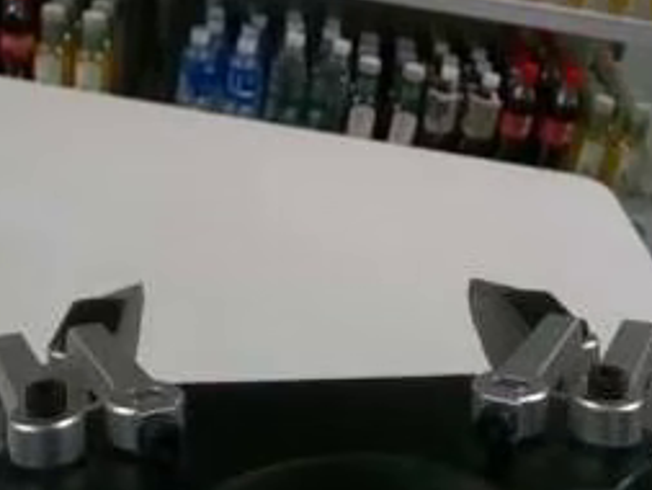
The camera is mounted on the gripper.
Question: The spot at pixel [135, 34] and the spot at pixel [583, 52]: which of them is farther from the lens?
Answer: the spot at pixel [583, 52]

Question: Find the distance between the spot at pixel [47, 277] and the camera.
Answer: about 0.47 m

Question: does the spot at pixel [277, 372] exceed 0.7 m in distance from the camera
Answer: no

Question: In terms of distance to the camera, which is greater: the spot at pixel [527, 119] or the spot at pixel [230, 130]?
Answer: the spot at pixel [527, 119]

Question: Give the depth of the spot at pixel [91, 19] relative to the camera.
Answer: about 1.44 m

Question: Measure the straight-line distance from the spot at pixel [230, 130] to the spot at pixel [583, 52].
Answer: about 1.23 m

